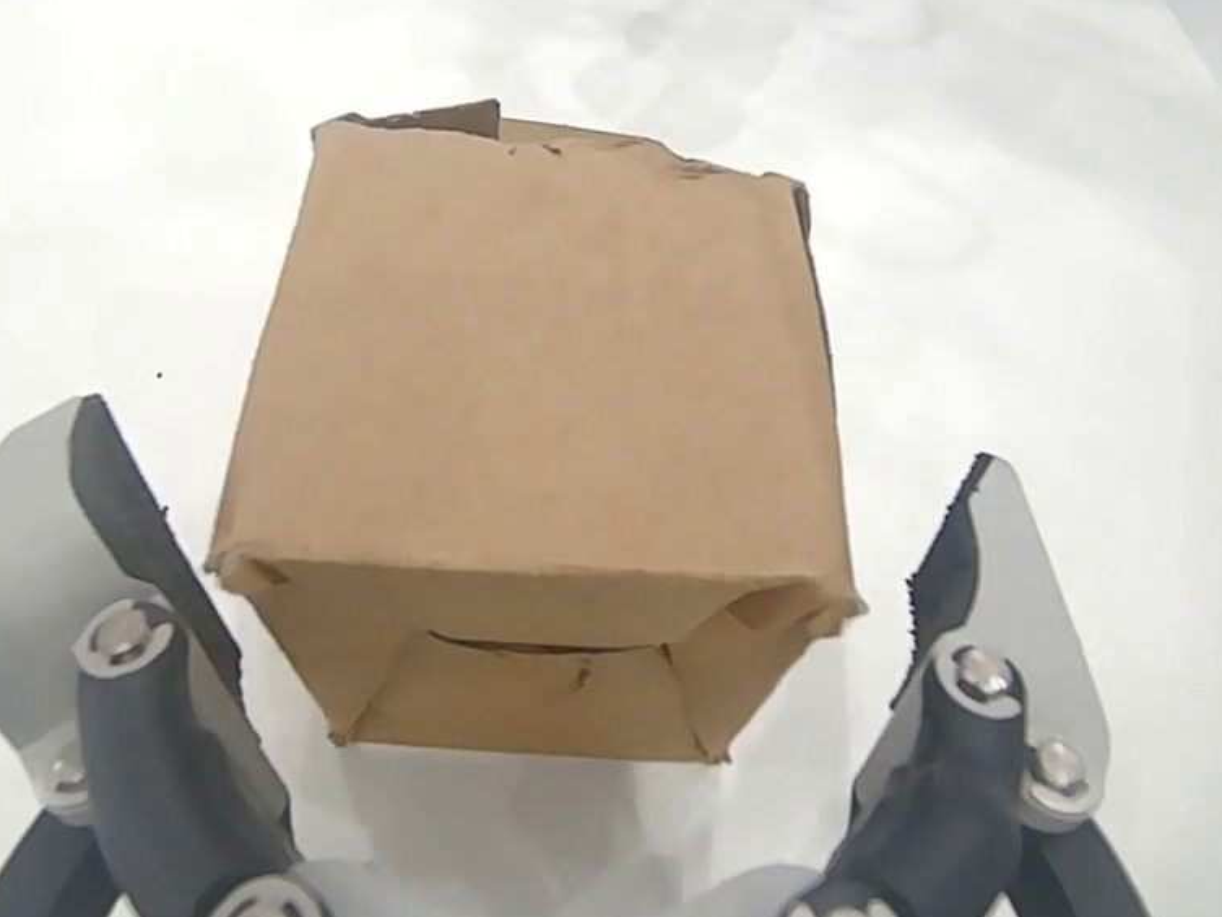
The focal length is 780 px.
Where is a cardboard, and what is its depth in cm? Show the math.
Pixel: (532, 499)
Endpoints: (243, 412), (838, 446)
Size in pixels = sqrt((838 - 243)**2 + (446 - 412)**2) = 596 px
Actual size ~ 7.3 cm
Depth = focal length * actual size / size in pixels = 780 * 7.3 / 596 = 9.6 cm
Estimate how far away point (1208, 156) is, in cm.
30.4
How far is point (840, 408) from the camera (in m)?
0.21
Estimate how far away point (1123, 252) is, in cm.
26.3
